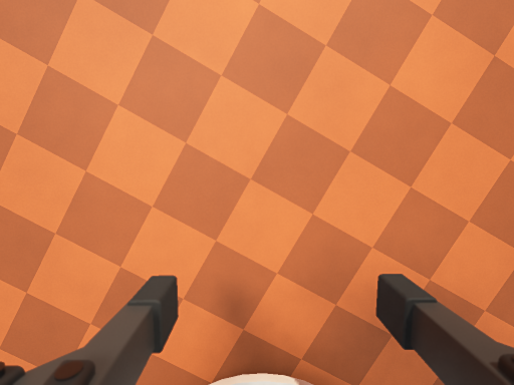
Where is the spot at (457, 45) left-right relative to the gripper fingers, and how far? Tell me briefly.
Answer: 9.7 cm right.
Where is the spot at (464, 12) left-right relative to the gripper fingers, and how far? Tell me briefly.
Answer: 9.9 cm right.
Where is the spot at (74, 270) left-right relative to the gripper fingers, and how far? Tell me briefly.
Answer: 10.9 cm left.
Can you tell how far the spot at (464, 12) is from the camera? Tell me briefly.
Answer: 13.3 cm, roughly.
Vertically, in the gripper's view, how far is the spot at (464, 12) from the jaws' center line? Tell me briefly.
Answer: Moving 12.6 cm up aligns it.
